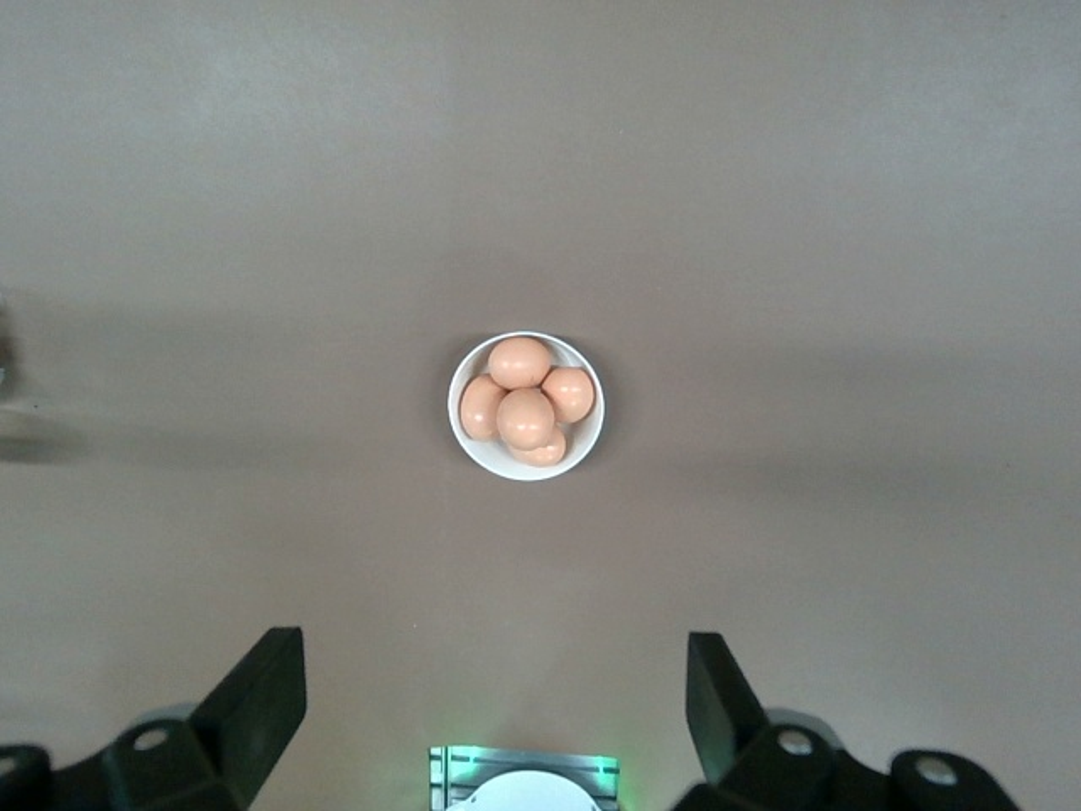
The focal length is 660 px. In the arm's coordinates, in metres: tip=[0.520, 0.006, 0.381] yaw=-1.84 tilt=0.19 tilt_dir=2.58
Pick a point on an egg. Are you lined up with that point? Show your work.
Egg: at (527, 414)
Spot straight below the gripper: (551, 348)
Offset right in the image ≈ -0.016 m
Offset up in the image ≈ -0.039 m
Image right, in the arm's axes = (cos(yaw), sin(yaw)) = (cos(-1.84), sin(-1.84)) = (-0.266, -0.964)
Image up, in the arm's axes = (-sin(yaw), cos(yaw)) = (0.964, -0.266)
Move = offset right · image right + offset up · image up = -0.016 · (-0.266, -0.964) + (-0.039) · (0.964, -0.266) = (-0.033, 0.026) m
Goal = tip + move = (0.520, 0.006) + (-0.033, 0.026) = (0.487, 0.032) m
Distance to move = √((-0.033)² + 0.026²) = 0.042 m
Lined up (within 0.02 m)? 0.042 ≥ 0.02, so no
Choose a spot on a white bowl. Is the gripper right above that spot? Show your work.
White bowl: at (494, 457)
Spot straight below the gripper: (551, 348)
Offset right in the image ≈ -0.046 m
Offset up in the image ≈ -0.083 m
Image right, in the arm's axes = (cos(yaw), sin(yaw)) = (cos(-1.84), sin(-1.84)) = (-0.266, -0.964)
Image up, in the arm's axes = (-sin(yaw), cos(yaw)) = (0.964, -0.266)
Move = offset right · image right + offset up · image up = -0.046 · (-0.266, -0.964) + (-0.083) · (0.964, -0.266) = (-0.068, 0.066) m
Goal = tip + move = (0.520, 0.006) + (-0.068, 0.066) = (0.452, 0.072) m
Distance to move = √((-0.068)² + 0.066²) = 0.095 m
Lined up (within 0.02 m)? 0.095 ≥ 0.02, so no
